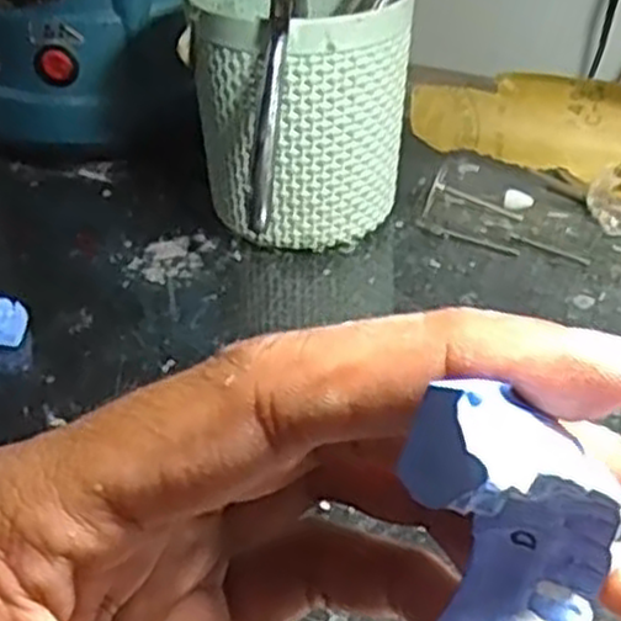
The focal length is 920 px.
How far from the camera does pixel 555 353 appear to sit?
116 millimetres

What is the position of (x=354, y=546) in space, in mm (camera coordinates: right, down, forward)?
(8, 46, 177)

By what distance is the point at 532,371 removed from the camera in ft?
0.381

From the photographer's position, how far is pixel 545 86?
0.480m

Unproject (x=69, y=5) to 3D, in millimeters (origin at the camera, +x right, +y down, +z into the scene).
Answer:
(-120, -152, 467)

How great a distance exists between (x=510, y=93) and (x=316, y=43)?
0.157 metres

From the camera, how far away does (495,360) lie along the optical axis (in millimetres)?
117

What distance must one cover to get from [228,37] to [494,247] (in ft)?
0.508

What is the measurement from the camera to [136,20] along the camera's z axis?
477 millimetres

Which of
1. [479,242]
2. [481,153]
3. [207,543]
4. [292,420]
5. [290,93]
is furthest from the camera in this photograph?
[481,153]

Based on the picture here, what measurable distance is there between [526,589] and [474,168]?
1.251 ft

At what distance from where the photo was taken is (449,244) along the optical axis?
43.4cm

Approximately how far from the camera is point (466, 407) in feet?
0.348

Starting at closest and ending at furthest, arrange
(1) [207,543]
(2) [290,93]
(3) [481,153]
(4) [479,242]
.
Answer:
(1) [207,543], (2) [290,93], (4) [479,242], (3) [481,153]

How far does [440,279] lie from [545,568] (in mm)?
283

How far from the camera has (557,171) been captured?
1.564ft

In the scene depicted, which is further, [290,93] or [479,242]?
[479,242]

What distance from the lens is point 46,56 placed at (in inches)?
18.79

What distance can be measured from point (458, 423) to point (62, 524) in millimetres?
55

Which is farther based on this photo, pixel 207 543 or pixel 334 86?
pixel 334 86

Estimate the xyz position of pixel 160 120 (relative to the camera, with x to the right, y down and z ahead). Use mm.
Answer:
(-77, -98, 481)

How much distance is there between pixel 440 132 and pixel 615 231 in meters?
0.107

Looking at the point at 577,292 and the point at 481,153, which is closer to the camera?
the point at 577,292
